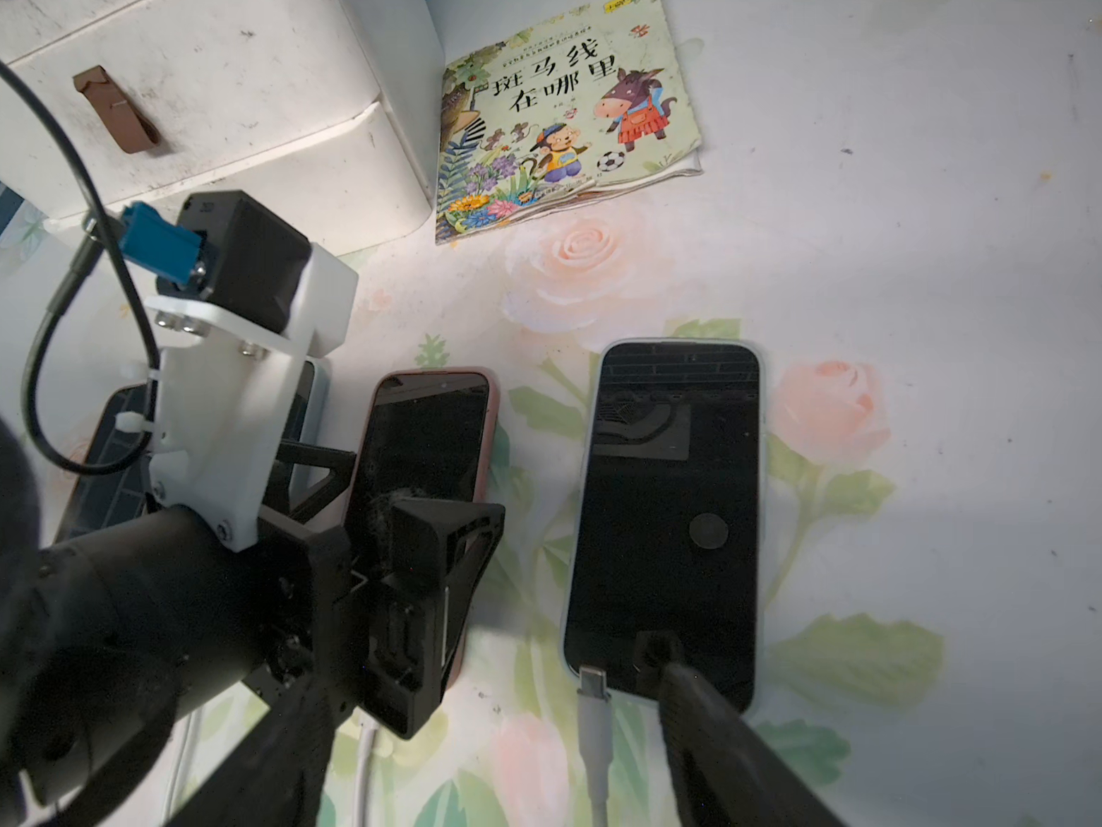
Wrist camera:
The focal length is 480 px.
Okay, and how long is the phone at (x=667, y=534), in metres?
0.144 m
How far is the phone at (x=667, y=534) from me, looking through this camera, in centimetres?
20.1 cm
